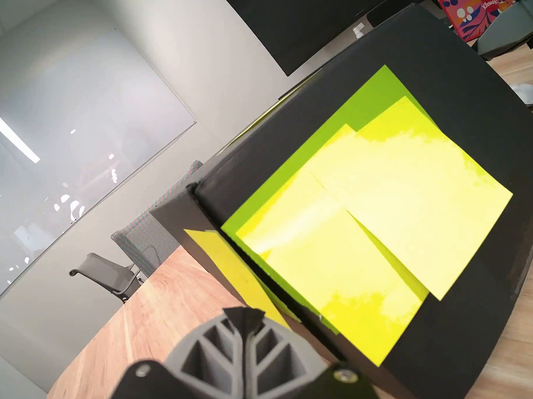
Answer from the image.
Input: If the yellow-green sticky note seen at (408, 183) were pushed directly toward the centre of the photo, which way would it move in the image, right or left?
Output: left
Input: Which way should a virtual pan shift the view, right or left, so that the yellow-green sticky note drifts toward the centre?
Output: right
